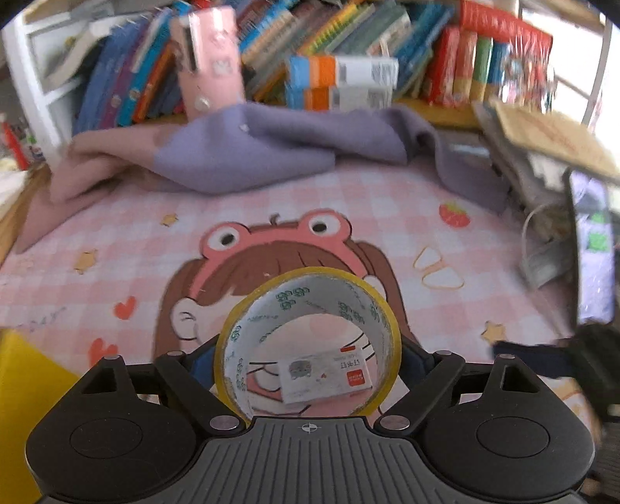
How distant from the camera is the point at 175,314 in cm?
20.9

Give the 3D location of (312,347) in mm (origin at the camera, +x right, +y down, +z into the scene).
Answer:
(2, 65, 191)

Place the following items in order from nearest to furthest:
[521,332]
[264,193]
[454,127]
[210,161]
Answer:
[521,332], [210,161], [264,193], [454,127]

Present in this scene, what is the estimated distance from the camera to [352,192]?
11.89 inches

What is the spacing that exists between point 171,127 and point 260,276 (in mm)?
216

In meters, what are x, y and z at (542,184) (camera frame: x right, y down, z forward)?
(0.232, -0.071, 0.215)

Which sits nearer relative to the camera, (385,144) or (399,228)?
(399,228)

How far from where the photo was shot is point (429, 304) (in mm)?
211

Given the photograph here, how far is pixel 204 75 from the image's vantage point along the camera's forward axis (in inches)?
11.19

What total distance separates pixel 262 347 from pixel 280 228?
0.116 m

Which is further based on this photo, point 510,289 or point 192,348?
point 510,289

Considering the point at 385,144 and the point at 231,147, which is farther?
the point at 385,144

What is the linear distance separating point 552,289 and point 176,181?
405 mm

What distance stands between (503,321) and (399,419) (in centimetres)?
19.5

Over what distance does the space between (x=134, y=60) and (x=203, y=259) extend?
1.171 ft

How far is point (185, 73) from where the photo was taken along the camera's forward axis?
0.282m

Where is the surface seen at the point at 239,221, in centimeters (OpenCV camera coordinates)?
(-6.8, -3.0, 27.6)

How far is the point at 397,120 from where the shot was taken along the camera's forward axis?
31.9 cm

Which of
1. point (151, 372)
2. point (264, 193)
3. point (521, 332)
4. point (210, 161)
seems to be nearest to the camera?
point (151, 372)

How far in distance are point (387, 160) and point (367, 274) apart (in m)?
0.170

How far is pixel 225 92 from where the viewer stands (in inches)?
12.35

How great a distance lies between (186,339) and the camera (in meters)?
0.194

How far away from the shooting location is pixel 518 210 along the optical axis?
288 millimetres
